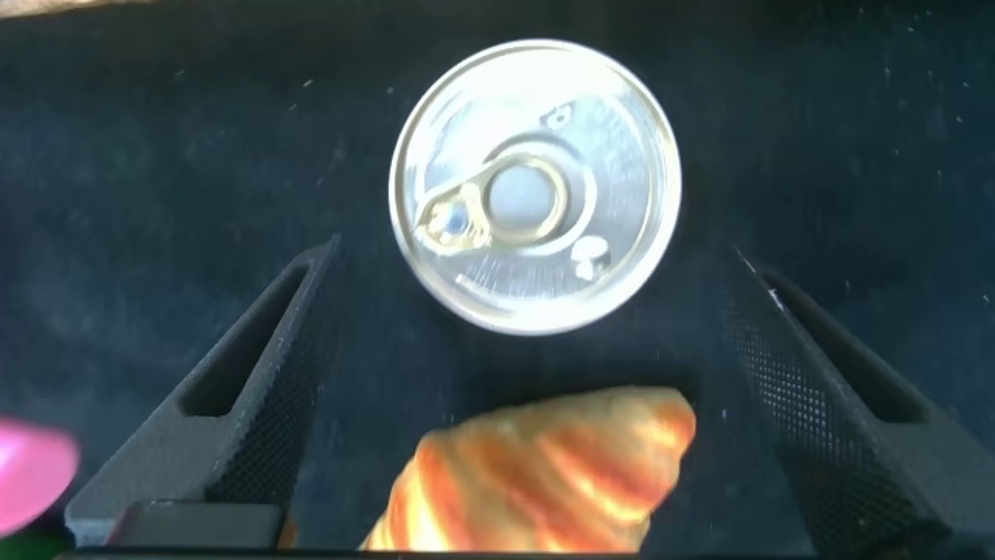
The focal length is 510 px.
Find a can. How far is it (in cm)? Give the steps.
Location: (534, 184)
Endpoints: (534, 41), (534, 333)
Size in the image = 333 - 41 = 292 px
Physical size: about 6.6 cm
Depth = focal length * physical size / size in the image = 510 * 6.6 / 292 = 11.5 cm
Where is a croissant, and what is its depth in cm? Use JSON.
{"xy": [535, 476], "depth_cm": 14.6}
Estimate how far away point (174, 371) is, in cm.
16.8
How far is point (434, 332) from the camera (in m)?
0.163
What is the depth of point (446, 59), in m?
0.137
